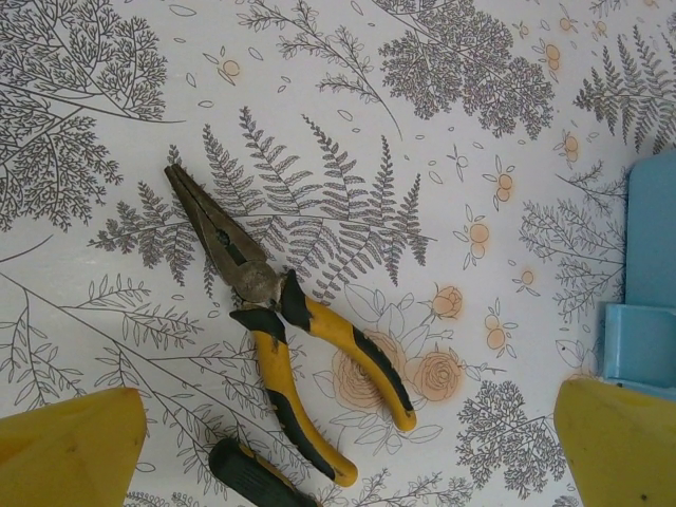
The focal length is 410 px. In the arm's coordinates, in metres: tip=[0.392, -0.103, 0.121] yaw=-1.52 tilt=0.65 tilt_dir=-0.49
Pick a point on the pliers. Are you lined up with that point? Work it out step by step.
Pliers: pixel (268, 293)
Where the gripper would land if it went straight down: (272, 353)
Offset right in the image ≈ -0.002 m
Offset up in the image ≈ 0.026 m
Image right, in the arm's axes = (cos(yaw), sin(yaw)) = (cos(-1.52), sin(-1.52)) = (0.051, -0.999)
Image up, in the arm's axes = (-sin(yaw), cos(yaw)) = (0.999, 0.051)
Move = offset right × image right + offset up × image up = -0.002 × (0.051, -0.999) + 0.026 × (0.999, 0.051) = (0.026, 0.003) m
Goal = tip + move = (0.392, -0.103) + (0.026, 0.003) = (0.418, -0.100) m
Distance to move = √(0.026² + 0.003²) = 0.026 m
Lined up (within 0.02 m)? 0.026 ≥ 0.02, so no
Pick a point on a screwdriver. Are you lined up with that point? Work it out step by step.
Screwdriver: pixel (236, 465)
Where the gripper would land if it went straight down: (272, 353)
Offset right in the image ≈ -0.015 m
Offset up in the image ≈ -0.043 m
Image right, in the arm's axes = (cos(yaw), sin(yaw)) = (cos(-1.52), sin(-1.52)) = (0.051, -0.999)
Image up, in the arm's axes = (-sin(yaw), cos(yaw)) = (0.999, 0.051)
Move = offset right × image right + offset up × image up = -0.015 × (0.051, -0.999) + (-0.043) × (0.999, 0.051) = (-0.044, 0.013) m
Goal = tip + move = (0.392, -0.103) + (-0.044, 0.013) = (0.348, -0.090) m
Distance to move = √((-0.044)² + 0.013²) = 0.046 m
Lined up (within 0.02 m)? 0.046 ≥ 0.02, so no
